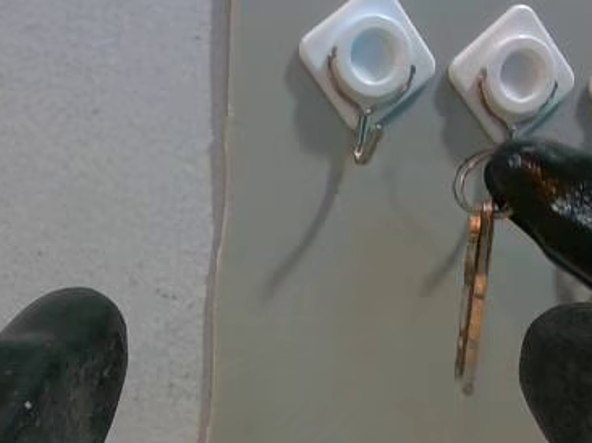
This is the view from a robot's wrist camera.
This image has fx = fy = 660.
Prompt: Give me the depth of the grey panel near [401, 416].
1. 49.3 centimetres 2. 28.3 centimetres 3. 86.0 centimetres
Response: 2. 28.3 centimetres

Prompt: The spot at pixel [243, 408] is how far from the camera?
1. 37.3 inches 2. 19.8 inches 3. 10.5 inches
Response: 3. 10.5 inches

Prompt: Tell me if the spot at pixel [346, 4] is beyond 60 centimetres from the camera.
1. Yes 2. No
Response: 2. No

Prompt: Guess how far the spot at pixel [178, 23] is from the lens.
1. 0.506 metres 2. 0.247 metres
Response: 2. 0.247 metres

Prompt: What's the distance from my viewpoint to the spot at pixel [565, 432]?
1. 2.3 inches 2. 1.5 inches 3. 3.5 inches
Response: 3. 3.5 inches

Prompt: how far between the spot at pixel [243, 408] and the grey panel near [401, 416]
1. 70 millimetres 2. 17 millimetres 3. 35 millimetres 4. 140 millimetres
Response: 1. 70 millimetres

